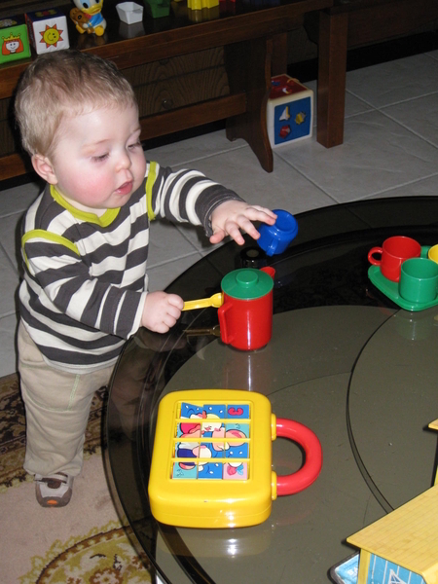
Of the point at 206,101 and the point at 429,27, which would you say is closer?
the point at 206,101

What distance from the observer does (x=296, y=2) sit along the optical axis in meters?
1.87

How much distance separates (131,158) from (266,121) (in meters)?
1.23

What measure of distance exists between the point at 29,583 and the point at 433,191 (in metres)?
1.46

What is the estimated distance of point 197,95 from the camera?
223 centimetres

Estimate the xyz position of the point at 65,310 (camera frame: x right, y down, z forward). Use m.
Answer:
(-0.21, 0.03, 0.97)

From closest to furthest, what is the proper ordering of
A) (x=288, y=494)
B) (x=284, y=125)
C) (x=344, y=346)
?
(x=288, y=494) → (x=344, y=346) → (x=284, y=125)

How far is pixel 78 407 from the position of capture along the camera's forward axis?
46.0 inches

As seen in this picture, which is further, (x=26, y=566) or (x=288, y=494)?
(x=26, y=566)

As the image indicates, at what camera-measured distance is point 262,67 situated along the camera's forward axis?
1987 mm

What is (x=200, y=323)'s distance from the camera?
1.07m

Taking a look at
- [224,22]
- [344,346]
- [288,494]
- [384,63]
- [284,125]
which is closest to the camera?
[288,494]

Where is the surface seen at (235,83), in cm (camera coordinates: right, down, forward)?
(5, -64, 216)

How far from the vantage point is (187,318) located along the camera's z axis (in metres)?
1.07

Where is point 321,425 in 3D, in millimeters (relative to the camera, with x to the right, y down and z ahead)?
(133, 174, 917)

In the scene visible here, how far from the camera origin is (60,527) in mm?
1206

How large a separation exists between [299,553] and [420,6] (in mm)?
1980

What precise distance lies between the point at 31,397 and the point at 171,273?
2.14ft

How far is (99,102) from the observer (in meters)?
0.91

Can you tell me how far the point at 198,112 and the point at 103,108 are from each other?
1.21m

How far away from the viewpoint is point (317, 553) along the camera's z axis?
0.77 m

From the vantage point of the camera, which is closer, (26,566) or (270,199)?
(26,566)

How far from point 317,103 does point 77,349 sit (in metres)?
1.37
